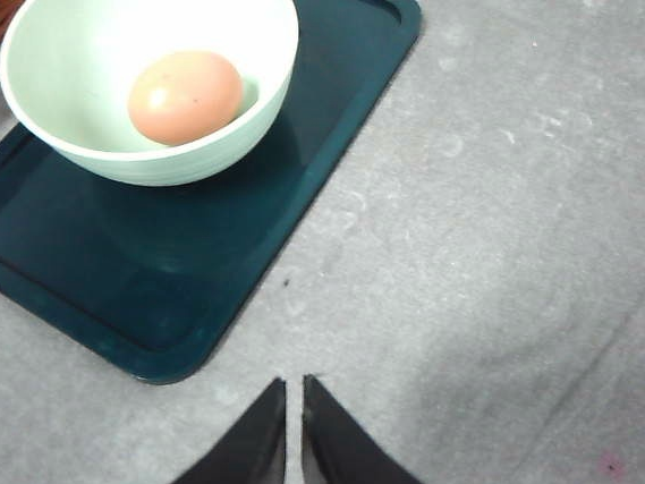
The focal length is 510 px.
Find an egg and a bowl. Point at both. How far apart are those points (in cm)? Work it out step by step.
Egg: at (186, 95), depth ≈ 24.1 cm
Bowl: at (73, 57), depth ≈ 25.7 cm
Offset across the image ≈ 6.5 cm
Depth offset = 25.7 − 24.1 = 1.6 cm
Total distance = √(offset across the image² + depth offset²) = √(6.5² + 1.6²) = 6.7 cm
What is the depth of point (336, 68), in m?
0.294
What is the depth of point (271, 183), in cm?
26.7
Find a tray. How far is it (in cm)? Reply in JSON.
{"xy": [143, 272], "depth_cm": 25.0}
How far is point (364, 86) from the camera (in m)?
0.285
